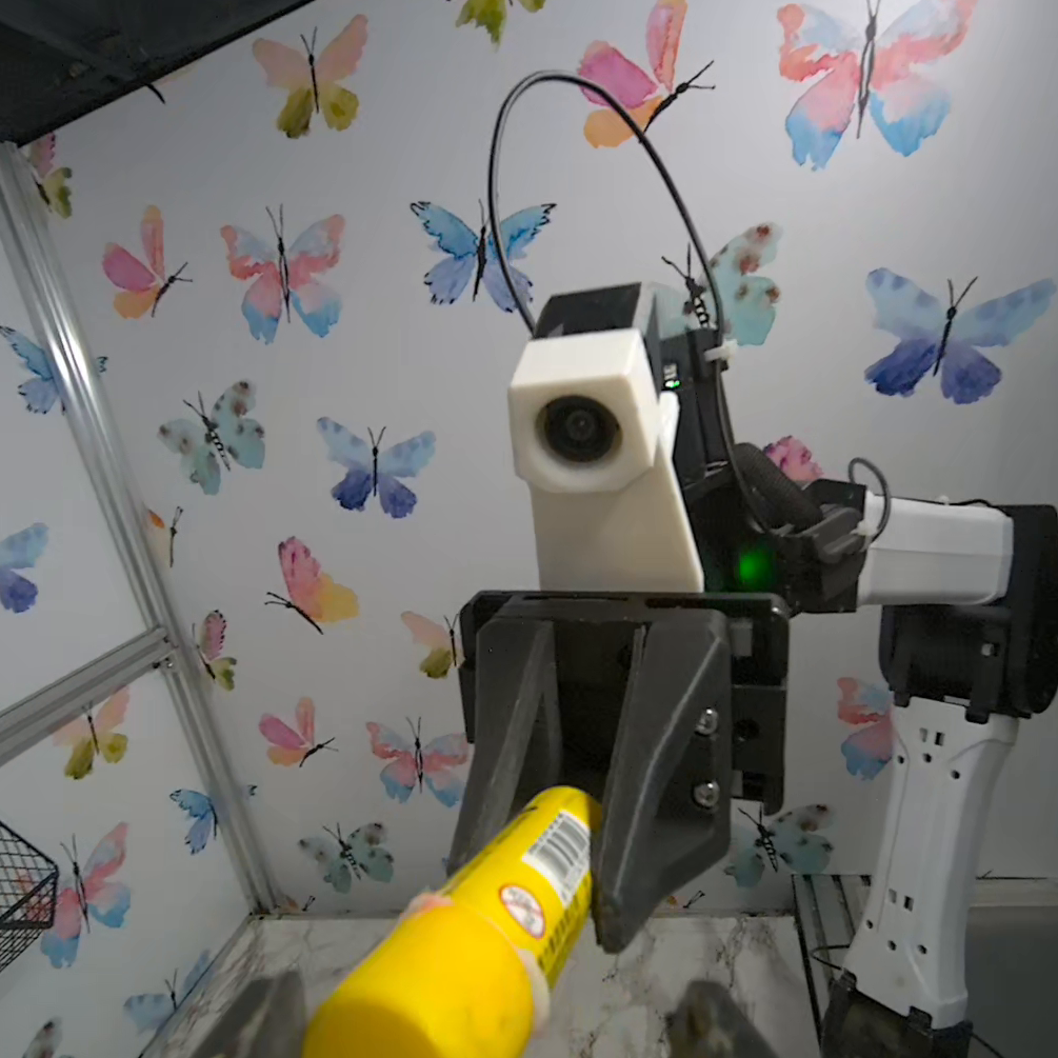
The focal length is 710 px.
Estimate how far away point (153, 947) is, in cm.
87.2
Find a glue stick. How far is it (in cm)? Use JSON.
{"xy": [421, 1029], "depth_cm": 8.4}
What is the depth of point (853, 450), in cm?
66.9
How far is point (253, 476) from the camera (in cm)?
84.1
